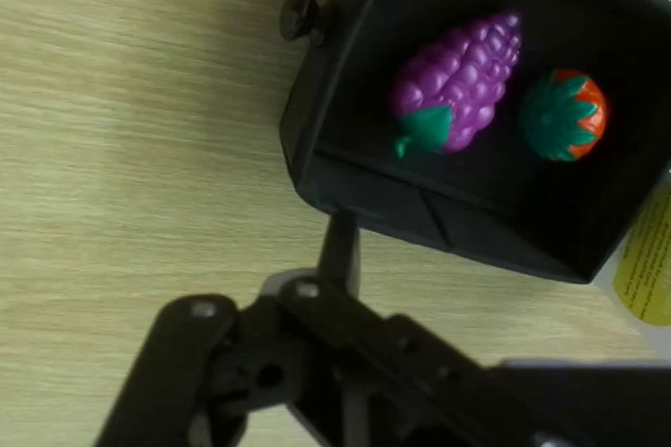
**Question:** So between the black tray located at (x=382, y=199) and the strawberry plush, which one is the smaller item in reality?
**Answer:** The strawberry plush.

**Question:** Answer right or left: where is the strawberry plush relative to the black tray located at (x=382, y=199) in the photo?
**Answer:** Right.

**Question:** Measured against the strawberry plush, does the dark round knob sit left or right in the frame?
**Answer:** Left.

